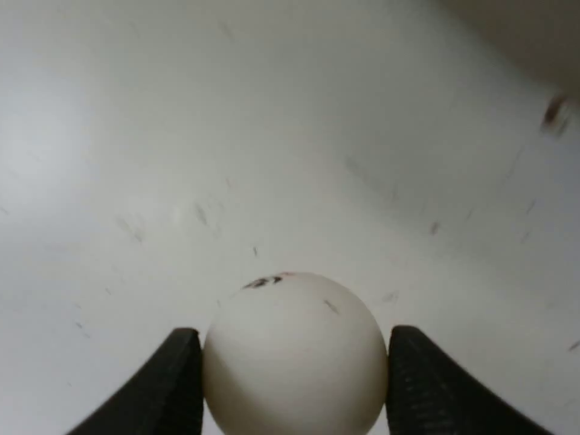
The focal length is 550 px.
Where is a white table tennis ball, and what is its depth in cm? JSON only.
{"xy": [295, 357], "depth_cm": 10.3}
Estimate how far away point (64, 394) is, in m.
0.20
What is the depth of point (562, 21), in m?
0.16
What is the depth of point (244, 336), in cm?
10.8
